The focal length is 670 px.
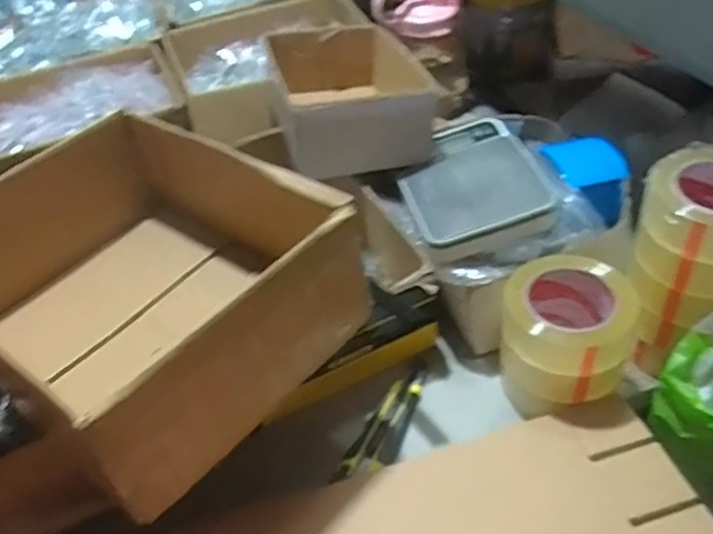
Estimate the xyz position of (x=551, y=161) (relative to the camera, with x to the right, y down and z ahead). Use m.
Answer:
(0.220, -0.119, 0.753)

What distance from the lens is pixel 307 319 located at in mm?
508

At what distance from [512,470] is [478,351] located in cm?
16.3

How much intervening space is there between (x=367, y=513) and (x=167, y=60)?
0.84 meters

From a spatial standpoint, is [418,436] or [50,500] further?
[418,436]

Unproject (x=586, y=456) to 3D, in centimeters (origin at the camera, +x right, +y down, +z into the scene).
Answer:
(19.5, 16.1, 56.6)

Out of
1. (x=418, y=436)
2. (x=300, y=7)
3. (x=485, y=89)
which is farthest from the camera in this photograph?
(x=300, y=7)

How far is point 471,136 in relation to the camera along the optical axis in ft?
2.67

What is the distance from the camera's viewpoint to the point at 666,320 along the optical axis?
59.5 cm

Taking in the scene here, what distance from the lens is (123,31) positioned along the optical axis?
1.13m

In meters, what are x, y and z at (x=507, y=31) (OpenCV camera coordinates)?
(0.241, -0.375, 1.061)

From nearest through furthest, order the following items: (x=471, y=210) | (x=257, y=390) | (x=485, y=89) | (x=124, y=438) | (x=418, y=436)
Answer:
(x=124, y=438)
(x=257, y=390)
(x=418, y=436)
(x=471, y=210)
(x=485, y=89)

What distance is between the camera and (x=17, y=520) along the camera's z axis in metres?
0.56

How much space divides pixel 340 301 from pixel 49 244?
321mm

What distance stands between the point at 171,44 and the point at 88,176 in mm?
544

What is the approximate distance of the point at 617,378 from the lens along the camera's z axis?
624 mm

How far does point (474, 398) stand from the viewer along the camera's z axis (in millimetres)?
691

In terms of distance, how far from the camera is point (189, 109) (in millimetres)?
921

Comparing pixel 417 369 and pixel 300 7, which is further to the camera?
pixel 300 7

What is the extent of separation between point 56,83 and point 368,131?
58.5cm

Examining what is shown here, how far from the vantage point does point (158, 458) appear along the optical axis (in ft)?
1.44

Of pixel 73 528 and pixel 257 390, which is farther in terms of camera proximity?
pixel 73 528

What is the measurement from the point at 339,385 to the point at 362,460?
8.6 centimetres
